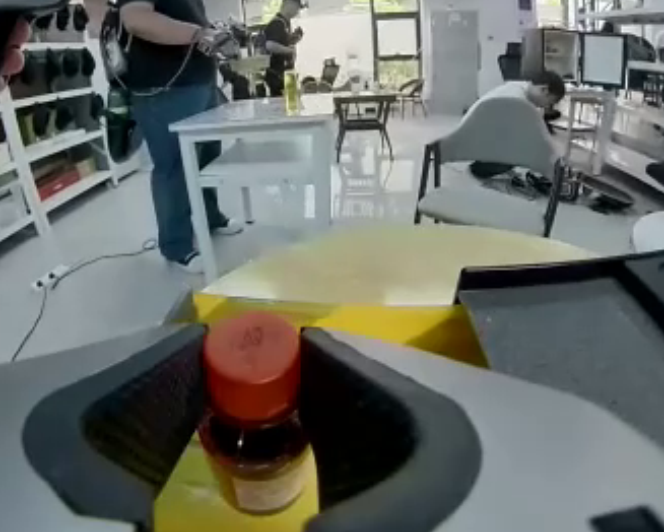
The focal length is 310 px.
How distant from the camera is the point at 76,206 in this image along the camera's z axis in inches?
85.27

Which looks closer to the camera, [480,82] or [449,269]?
[449,269]

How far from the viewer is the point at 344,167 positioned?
288.9 centimetres

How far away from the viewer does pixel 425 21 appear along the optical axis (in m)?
4.43

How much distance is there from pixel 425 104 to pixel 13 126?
591.7 cm

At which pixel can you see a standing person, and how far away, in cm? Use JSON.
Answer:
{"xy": [161, 53], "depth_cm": 86.2}

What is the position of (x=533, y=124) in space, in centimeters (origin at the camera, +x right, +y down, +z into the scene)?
(81.5, -49.2, 107.4)

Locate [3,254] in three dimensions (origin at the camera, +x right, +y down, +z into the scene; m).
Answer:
(-2.273, 0.088, 1.444)

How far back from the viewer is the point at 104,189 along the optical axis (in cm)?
248.4

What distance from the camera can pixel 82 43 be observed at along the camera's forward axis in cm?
166.9

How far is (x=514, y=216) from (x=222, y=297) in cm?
112.9

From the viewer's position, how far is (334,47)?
463.6 cm

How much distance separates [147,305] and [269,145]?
98.5 centimetres

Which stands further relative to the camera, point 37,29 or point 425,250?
point 37,29

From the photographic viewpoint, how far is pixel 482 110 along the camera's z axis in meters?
1.17

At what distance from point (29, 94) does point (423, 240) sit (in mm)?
2866

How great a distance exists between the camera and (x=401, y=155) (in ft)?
10.49

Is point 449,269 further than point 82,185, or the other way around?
point 82,185
